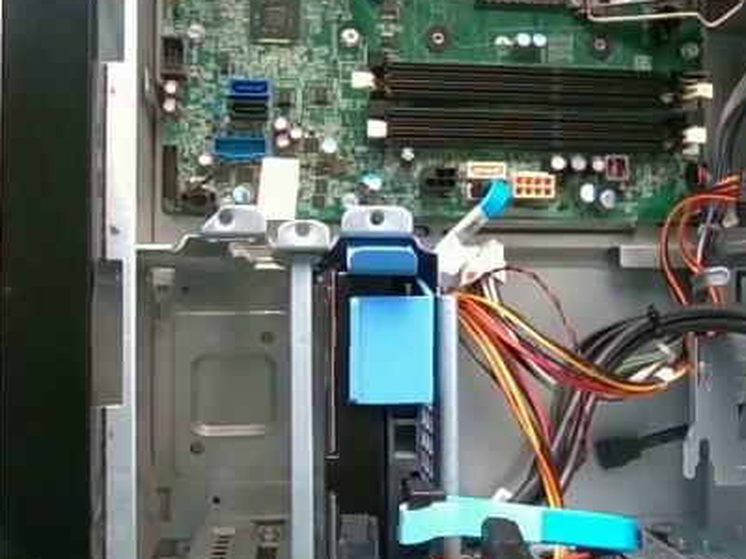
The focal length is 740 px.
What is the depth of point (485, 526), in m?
0.15
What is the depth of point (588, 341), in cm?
30.1
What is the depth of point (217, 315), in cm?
32.6
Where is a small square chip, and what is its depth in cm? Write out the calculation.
Pixel: (275, 23)
Edge pixels: (250, 17), (299, 17)
Apparent span = 299 - 250 = 49 px
Real span ~ 2.1 cm
Distance from the camera = focal length * real span / apparent span = 740 * 2.1 / 49 = 31.7 cm
